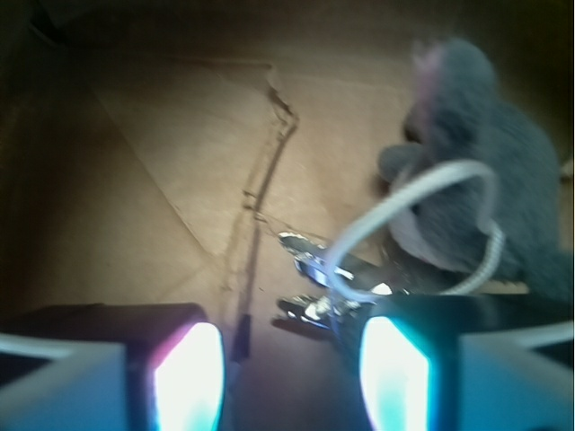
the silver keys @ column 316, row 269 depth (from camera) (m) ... 0.10
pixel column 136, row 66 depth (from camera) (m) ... 0.11
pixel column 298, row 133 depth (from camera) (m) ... 0.10
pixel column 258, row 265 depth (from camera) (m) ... 0.10
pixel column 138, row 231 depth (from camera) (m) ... 0.10
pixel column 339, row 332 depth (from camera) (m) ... 0.09
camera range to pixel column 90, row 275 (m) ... 0.10
